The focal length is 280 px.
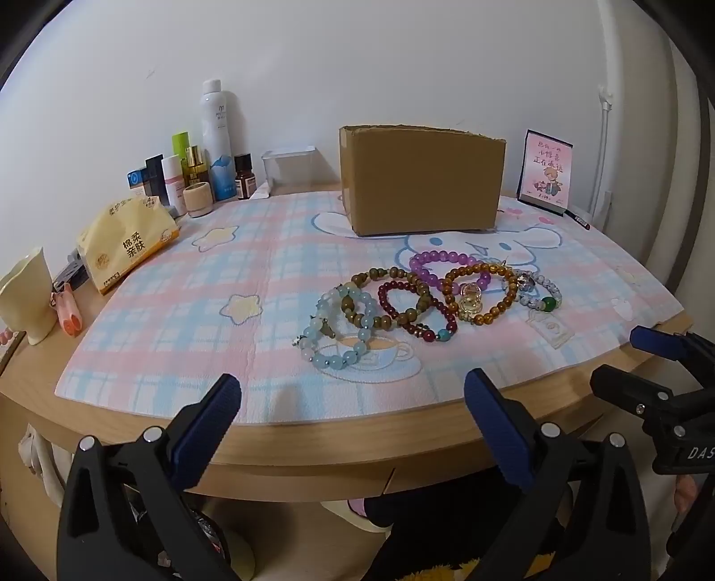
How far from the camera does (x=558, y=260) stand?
0.267m

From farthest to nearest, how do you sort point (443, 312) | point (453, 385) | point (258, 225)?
point (258, 225) > point (443, 312) > point (453, 385)

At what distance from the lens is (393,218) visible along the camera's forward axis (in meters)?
0.281

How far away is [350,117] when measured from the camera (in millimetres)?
440

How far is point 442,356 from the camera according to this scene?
0.162 meters

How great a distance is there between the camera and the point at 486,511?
0.193 metres

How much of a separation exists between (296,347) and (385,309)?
0.225ft

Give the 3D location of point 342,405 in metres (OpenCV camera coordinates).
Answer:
(-0.005, 0.056, 0.137)

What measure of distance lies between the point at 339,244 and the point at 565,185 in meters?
0.469

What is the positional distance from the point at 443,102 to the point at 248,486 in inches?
25.09

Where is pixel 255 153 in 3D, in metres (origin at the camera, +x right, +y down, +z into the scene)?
(-0.189, -0.284, 0.460)

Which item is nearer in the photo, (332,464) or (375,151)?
(332,464)

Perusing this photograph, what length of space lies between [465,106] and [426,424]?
589 millimetres

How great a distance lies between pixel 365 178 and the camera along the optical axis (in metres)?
0.250

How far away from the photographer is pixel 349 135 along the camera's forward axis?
23.4 centimetres

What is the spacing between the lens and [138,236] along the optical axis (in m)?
0.246

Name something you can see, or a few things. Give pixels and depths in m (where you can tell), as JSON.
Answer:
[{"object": "light wooden table", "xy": [313, 452], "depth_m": 0.117}, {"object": "pink-and-blue plaid cartoon mat", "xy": [188, 322], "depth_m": 0.184}, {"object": "brown cardboard box", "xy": [422, 179], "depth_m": 0.255}, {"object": "beaded bracelets", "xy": [429, 304]}]

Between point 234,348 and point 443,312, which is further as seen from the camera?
point 443,312
